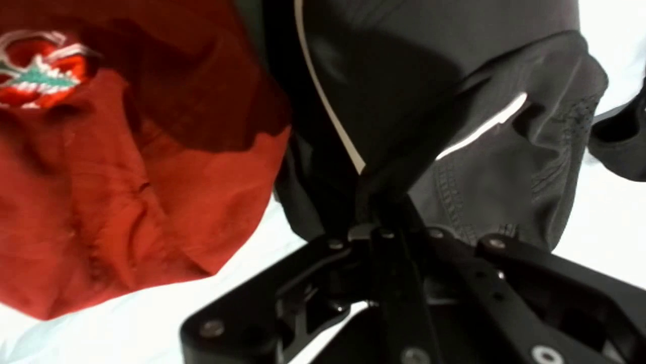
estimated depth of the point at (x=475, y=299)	9 cm.
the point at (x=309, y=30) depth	17 cm.
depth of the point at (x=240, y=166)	20 cm.
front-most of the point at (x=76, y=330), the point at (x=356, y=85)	The point at (x=356, y=85).
